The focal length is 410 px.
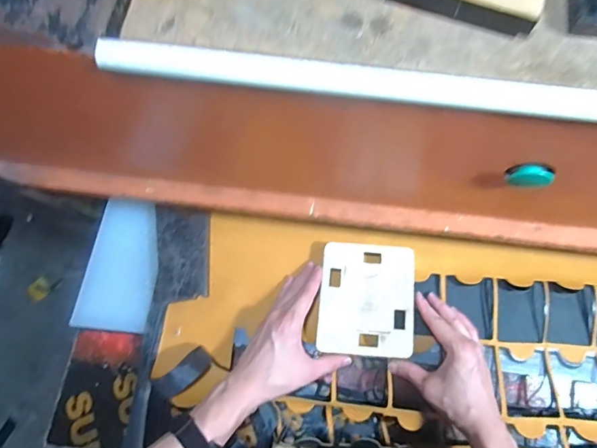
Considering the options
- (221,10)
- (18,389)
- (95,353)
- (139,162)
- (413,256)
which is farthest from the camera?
(18,389)

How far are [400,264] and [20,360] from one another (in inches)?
61.44

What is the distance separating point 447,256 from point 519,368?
178mm

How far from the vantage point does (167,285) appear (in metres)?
0.605

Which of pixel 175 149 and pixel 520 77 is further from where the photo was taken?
pixel 175 149

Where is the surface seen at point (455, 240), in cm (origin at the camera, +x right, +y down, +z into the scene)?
(21.6, 2.3, 54.9)

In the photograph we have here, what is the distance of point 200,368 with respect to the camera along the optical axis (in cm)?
55.1

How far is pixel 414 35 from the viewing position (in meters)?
0.287

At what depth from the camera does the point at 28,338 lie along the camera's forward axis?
5.301 ft

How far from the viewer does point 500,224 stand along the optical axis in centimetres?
49.2

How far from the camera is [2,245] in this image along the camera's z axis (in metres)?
1.644

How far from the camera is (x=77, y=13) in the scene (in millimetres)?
308

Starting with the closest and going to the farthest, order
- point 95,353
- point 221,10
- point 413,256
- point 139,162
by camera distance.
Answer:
point 221,10 → point 413,256 → point 95,353 → point 139,162

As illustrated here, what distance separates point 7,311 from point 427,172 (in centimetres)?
160.4

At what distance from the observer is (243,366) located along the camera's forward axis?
1.721 feet

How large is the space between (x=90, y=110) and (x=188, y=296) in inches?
12.39

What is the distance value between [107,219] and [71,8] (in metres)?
0.398

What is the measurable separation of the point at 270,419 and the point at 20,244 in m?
1.427

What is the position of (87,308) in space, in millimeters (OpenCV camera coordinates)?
(-292, 116, 633)

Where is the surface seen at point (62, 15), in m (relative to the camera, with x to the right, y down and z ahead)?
(-0.169, -0.152, 0.308)

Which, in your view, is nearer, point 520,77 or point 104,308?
point 520,77

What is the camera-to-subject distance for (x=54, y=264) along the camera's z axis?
1628 mm

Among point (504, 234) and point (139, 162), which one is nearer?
point (504, 234)
